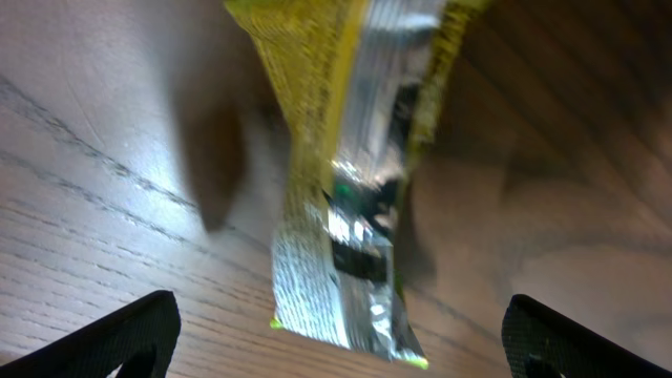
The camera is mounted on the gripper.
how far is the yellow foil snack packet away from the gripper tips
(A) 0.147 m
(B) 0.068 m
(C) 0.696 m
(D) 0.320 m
B
